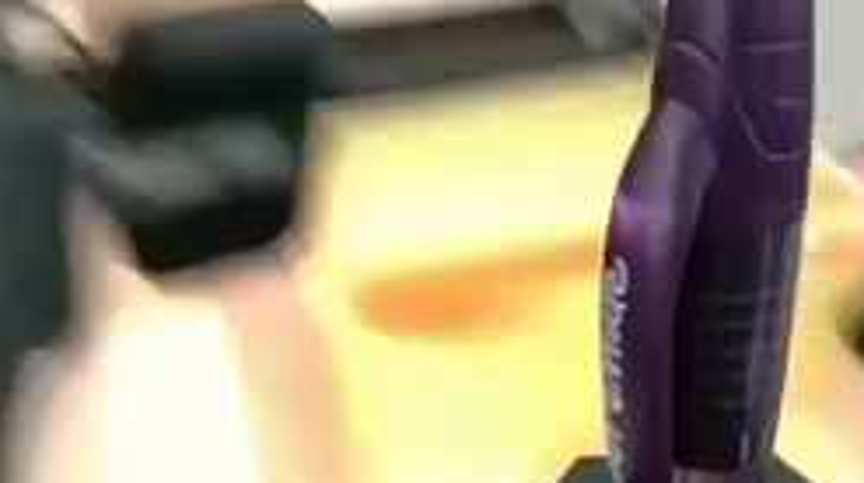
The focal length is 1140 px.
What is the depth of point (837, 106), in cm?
209.3
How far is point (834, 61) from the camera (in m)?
2.229
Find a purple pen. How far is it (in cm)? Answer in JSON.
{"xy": [715, 190], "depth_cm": 7.7}
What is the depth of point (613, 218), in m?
0.079
